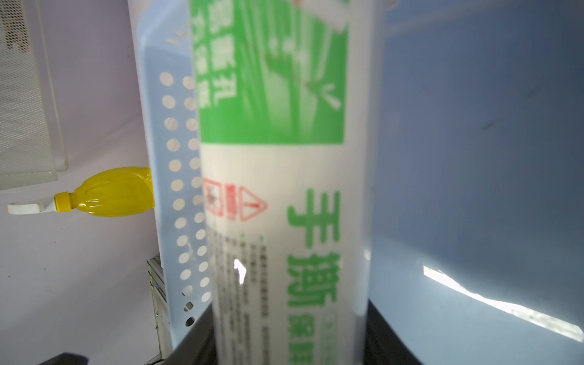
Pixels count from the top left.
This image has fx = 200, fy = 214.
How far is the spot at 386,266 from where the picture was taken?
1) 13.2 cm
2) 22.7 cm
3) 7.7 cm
1
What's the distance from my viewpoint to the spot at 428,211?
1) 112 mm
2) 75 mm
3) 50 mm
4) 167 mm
1
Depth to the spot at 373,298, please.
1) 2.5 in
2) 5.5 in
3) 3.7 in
2
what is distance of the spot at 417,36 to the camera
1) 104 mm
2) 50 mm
1
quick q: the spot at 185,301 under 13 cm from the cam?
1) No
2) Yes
1
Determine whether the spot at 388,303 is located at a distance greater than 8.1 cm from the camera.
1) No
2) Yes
2
